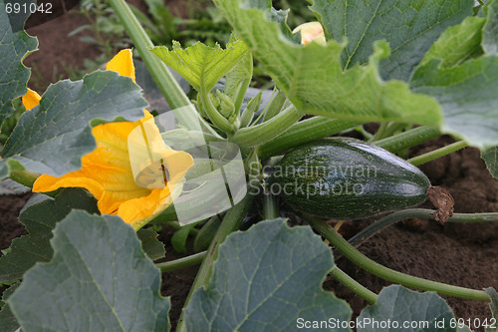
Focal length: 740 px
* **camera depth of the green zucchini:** 80 centimeters.
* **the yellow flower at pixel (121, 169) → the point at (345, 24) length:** 26 centimeters.
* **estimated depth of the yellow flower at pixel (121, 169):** 72 centimeters.
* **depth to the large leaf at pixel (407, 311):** 66 centimeters.
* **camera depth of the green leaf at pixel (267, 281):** 61 centimeters.
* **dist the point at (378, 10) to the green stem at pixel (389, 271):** 28 centimeters.
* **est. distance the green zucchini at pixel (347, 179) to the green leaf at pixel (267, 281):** 22 centimeters.
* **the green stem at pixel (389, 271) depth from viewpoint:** 80 centimeters.
